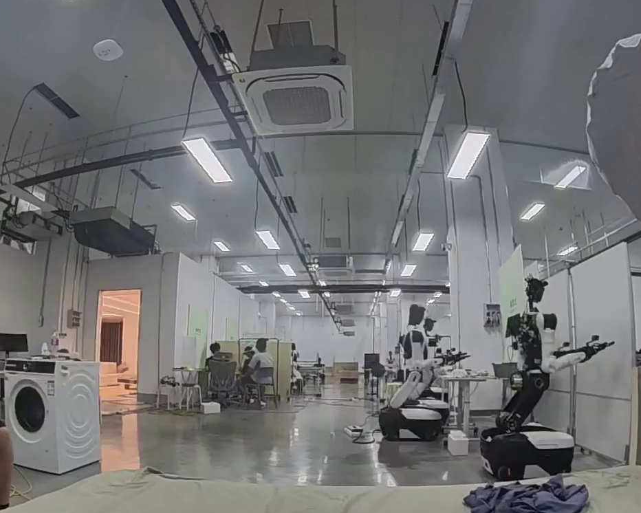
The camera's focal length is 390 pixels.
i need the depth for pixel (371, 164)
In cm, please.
837.6 cm
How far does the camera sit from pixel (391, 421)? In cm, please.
403.6 cm
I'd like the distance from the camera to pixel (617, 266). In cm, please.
258.5 cm
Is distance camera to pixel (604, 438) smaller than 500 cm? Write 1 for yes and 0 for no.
1
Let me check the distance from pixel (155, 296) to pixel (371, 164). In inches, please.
207.5 in
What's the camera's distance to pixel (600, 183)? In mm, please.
7603 mm
